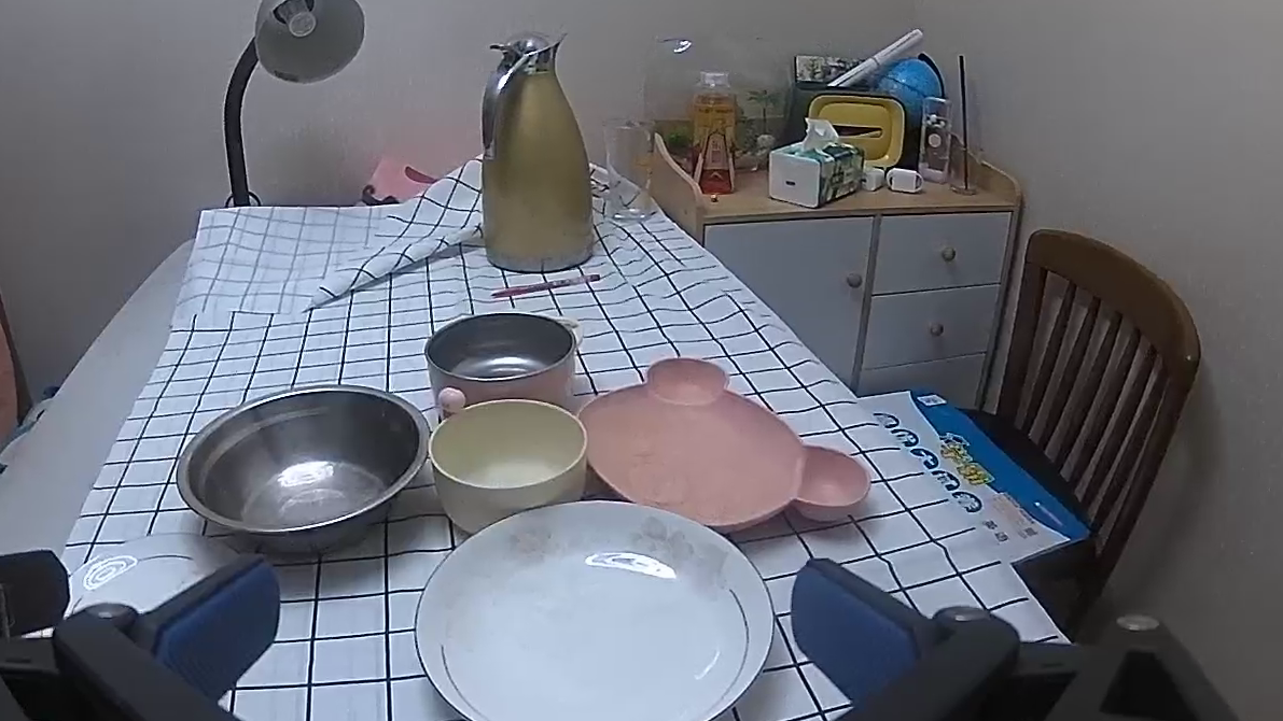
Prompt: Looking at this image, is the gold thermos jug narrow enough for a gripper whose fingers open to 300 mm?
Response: Yes

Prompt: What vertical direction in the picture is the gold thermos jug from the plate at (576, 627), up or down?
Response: Up

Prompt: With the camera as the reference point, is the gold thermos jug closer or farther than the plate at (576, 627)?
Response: Farther

